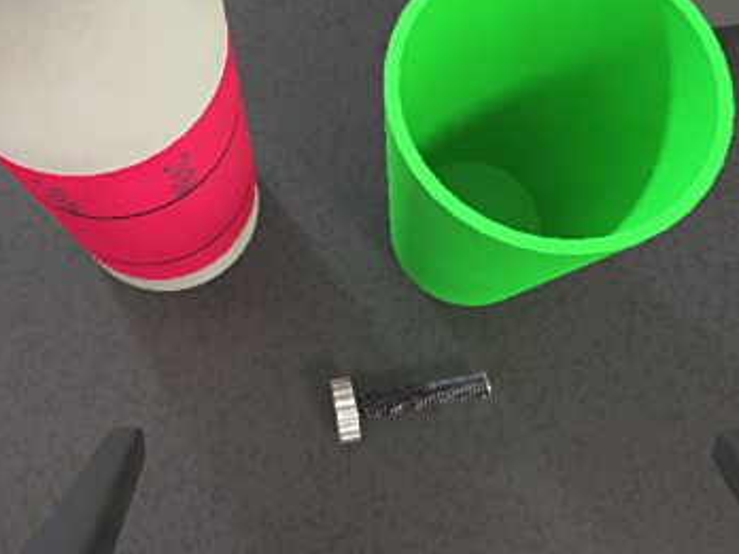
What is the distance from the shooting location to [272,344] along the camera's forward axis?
10.30 inches

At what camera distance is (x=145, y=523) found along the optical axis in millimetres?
246

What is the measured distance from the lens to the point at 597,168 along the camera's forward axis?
0.761ft

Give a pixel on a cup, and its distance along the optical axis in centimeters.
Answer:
[544,115], 24.1 centimeters

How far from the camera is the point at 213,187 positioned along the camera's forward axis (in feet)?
0.662

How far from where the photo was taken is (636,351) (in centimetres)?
27.0

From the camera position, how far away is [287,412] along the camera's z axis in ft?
0.843

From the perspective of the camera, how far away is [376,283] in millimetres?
269

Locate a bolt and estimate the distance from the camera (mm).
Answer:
(400, 400), 249 mm
